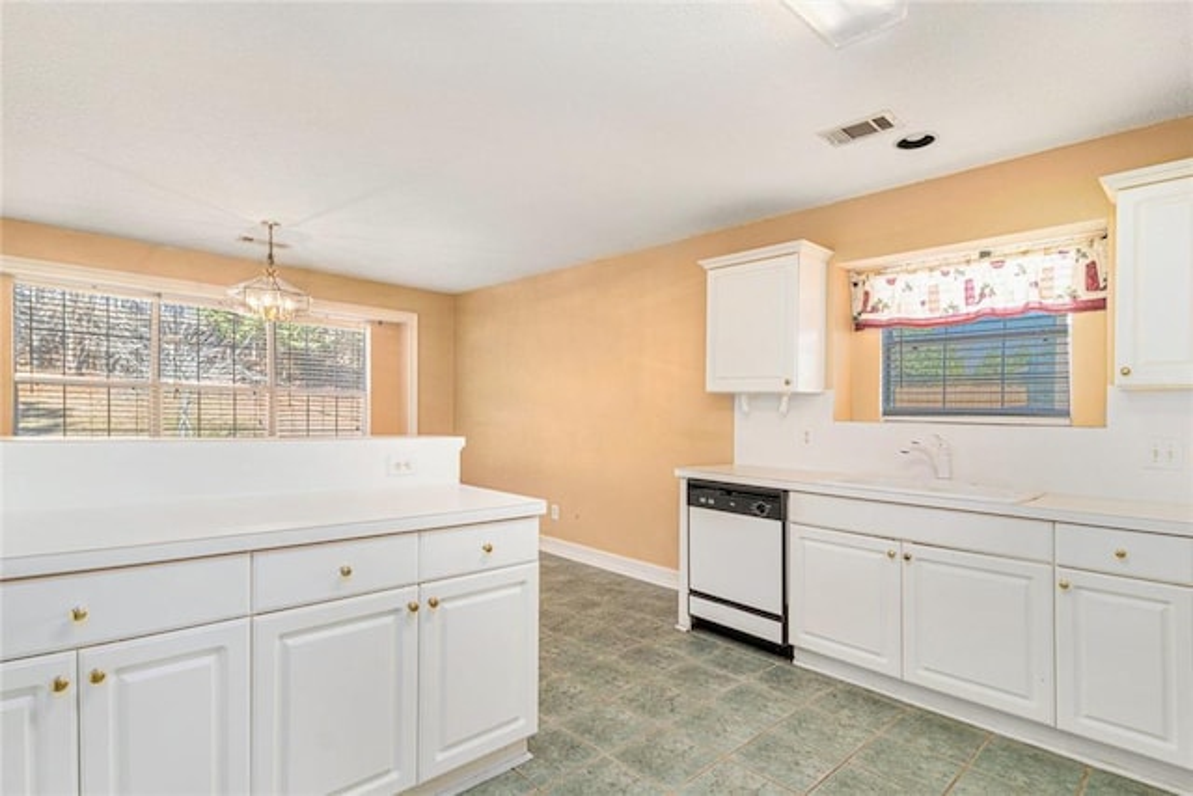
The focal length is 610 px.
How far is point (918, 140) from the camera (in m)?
2.699
